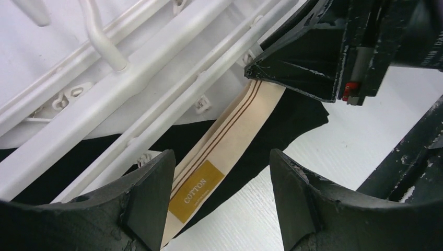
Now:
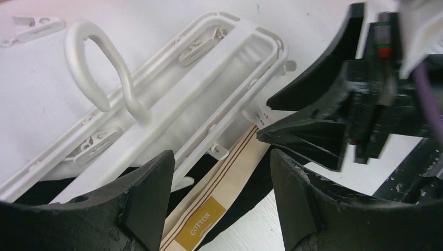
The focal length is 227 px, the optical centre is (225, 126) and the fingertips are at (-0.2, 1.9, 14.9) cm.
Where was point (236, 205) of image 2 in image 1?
[237, 169]
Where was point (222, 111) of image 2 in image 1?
[216, 53]
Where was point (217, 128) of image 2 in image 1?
[208, 73]
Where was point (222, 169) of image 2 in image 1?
[218, 132]
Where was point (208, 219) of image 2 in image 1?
[204, 186]
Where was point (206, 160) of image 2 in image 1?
[201, 124]
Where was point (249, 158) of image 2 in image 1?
[247, 125]
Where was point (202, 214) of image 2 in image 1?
[197, 180]
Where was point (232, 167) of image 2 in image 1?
[230, 130]
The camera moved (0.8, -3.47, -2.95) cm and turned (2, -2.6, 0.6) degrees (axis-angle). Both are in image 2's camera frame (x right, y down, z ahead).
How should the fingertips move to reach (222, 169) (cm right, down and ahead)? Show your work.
Match in image 1: (218, 132)
Lens distortion: small
With the camera's turn undone = (218, 132) rotated by (-2, 2.6, -0.6) degrees = (228, 140)
Disparity in y = 140 - 169 = -29 px
Pixels from centre = 140 - 126 = 14 px
Depth = (focal length * move down - pixels from centre * move ahead) / disparity = (227 * (-3.47) - 14 * (-2.95)) / (-29) = (-787.69 - (-41.3)) / (-29) = -746.39 / (-29) = 25.7 cm
Right of the camera = (x - centre x) * depth / focal length = (222 - 225) * 25.7 / 227 = -0.3 cm
Down from the camera = (y - centre y) * depth / focal length = (169 - 126) * 25.7 / 227 = 4.9 cm
From the fingertips = (right, down, depth) - fingertips = (-0.3, 4.9, 25.7) - (-0.2, 1.9, 14.9) = (-0.1, 3.0, 10.8) cm
Would closing now pinch that exact spot? no
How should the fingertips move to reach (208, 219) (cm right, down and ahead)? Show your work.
Match in image 1: (204, 186)
Lens distortion: small
With the camera's turn undone = (204, 186) rotated by (-2, 2.6, -0.6) degrees = (215, 195)
Disparity in y = 195 - 219 = -24 px
Pixels from centre = 195 - 126 = 69 px
Depth = (focal length * move down - pixels from centre * move ahead) / disparity = (227 * (-3.47) - 69 * (-2.95)) / (-24) = (-787.69 - (-203.55)) / (-24) = -584.14 / (-24) = 24.3 cm
Right of the camera = (x - centre x) * depth / focal length = (208 - 225) * 24.3 / 227 = -1.8 cm
Down from the camera = (y - centre y) * depth / focal length = (219 - 126) * 24.3 / 227 = 10.0 cm
From the fingertips = (right, down, depth) - fingertips = (-1.8, 10.0, 24.3) - (-0.2, 1.9, 14.9) = (-1.6, 8.1, 9.4) cm
Would closing now pinch that exact spot? no
